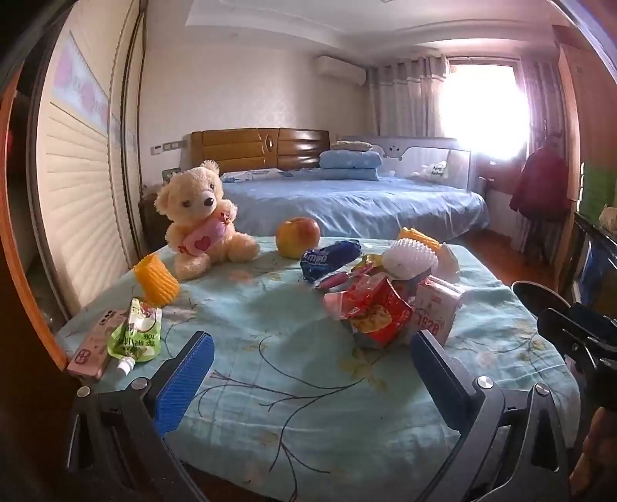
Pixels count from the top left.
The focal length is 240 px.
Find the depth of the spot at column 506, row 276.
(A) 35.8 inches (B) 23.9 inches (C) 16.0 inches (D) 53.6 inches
D
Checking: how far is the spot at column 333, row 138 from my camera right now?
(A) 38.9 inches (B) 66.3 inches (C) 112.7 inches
C
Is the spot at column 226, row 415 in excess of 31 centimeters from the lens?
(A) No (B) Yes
A
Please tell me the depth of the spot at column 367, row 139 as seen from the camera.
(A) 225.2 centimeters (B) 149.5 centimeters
A
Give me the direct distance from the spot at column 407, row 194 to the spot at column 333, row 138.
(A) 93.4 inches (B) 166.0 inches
A
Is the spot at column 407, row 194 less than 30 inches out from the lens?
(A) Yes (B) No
B
